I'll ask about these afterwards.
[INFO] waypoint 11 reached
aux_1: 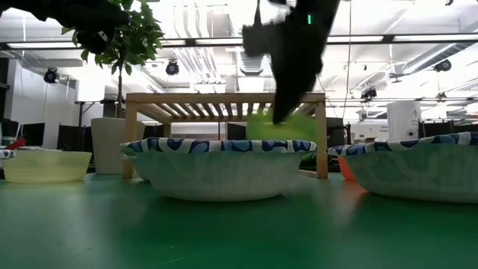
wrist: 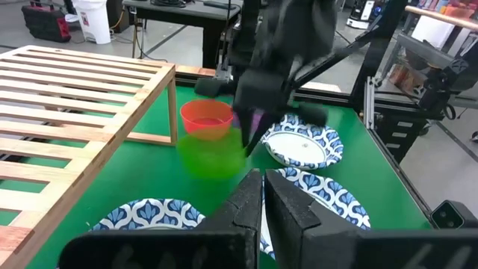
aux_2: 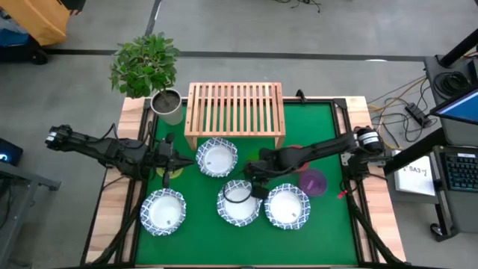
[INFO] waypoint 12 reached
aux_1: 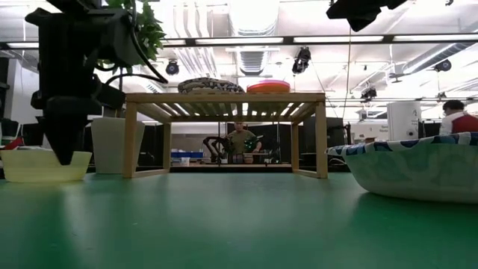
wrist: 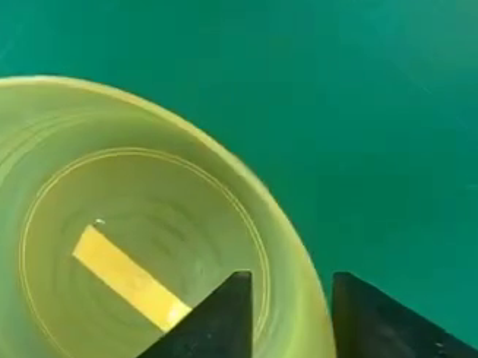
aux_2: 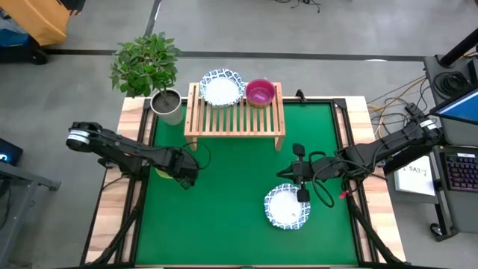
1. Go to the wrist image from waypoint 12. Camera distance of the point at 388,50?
~13.0cm
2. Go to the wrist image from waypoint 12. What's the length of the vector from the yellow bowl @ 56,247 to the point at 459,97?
~12.2cm
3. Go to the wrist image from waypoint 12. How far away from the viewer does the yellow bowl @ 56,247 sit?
~14.0cm
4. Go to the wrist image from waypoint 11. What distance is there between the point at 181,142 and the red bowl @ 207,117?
~12.7cm
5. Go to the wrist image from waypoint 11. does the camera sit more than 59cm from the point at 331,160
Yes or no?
no
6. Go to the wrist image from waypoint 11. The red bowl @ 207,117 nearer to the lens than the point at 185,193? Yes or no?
no
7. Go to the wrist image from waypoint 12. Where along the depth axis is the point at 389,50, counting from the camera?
~13.0cm
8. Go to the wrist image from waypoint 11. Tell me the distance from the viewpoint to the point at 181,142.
~48.1cm
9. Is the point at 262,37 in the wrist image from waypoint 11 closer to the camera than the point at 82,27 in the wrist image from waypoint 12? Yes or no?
no
